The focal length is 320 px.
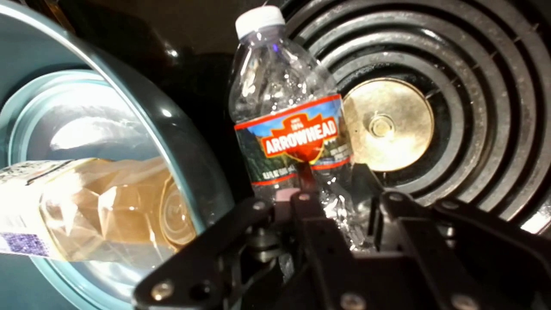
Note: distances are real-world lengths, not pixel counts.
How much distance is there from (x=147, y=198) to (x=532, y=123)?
0.755 feet

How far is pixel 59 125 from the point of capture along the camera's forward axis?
0.25 meters

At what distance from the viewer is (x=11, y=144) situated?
0.26 meters

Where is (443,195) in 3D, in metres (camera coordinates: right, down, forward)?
(0.111, 0.027, 0.212)

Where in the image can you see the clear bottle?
[292, 142]

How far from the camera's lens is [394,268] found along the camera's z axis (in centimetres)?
9.2

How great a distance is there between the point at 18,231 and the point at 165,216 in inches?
3.99

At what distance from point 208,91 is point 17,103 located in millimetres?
144

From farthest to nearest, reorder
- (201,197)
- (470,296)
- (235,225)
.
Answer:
(201,197)
(235,225)
(470,296)

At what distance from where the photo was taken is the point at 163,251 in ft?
0.60

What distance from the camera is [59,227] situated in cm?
18.6

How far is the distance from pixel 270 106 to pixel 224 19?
0.379ft

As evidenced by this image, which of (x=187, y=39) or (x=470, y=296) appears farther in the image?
(x=187, y=39)

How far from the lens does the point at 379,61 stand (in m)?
0.21

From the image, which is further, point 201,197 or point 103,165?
point 103,165

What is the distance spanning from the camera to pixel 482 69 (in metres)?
0.19

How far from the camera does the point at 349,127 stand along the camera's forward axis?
221 millimetres

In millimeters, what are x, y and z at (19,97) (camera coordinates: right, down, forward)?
(-195, -44, 239)

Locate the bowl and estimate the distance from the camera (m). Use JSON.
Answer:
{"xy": [47, 56], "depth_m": 0.209}
